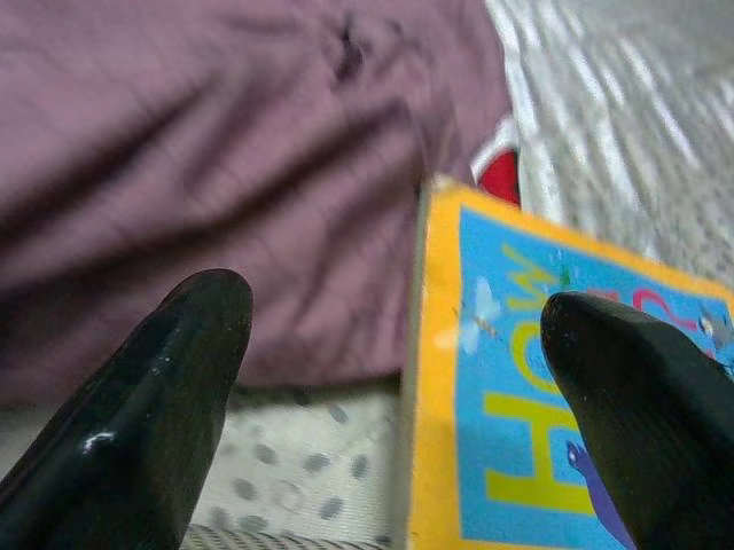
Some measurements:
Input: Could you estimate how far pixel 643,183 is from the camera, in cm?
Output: It's about 32.8 centimetres away.
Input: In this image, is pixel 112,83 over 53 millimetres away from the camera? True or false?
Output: True
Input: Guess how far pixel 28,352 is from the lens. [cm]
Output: It's roughly 12.2 centimetres from the lens.
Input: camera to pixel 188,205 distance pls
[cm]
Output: Depth: 12.6 centimetres.
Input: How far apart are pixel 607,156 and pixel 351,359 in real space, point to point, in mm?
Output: Somewhere around 278 millimetres.
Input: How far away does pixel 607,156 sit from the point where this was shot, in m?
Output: Roughly 0.340 metres.
